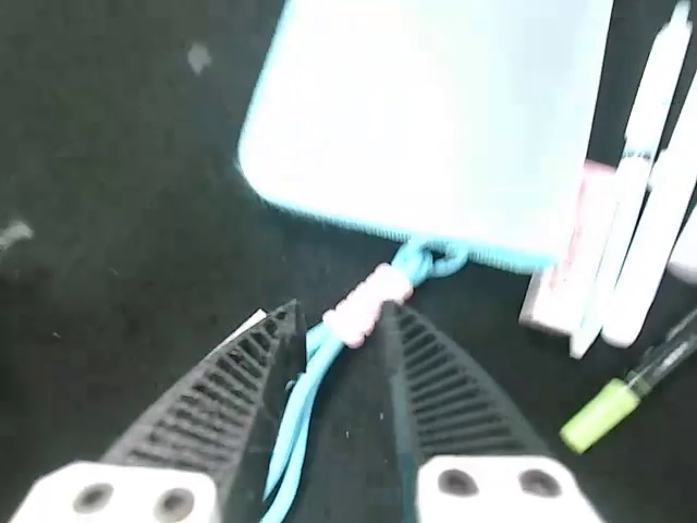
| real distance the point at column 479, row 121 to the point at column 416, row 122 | 2.5 cm |
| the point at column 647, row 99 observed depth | 19.1 cm |
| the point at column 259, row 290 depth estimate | 20.2 cm |
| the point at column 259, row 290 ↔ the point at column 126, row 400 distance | 6.9 cm |
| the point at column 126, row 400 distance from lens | 20.1 cm |
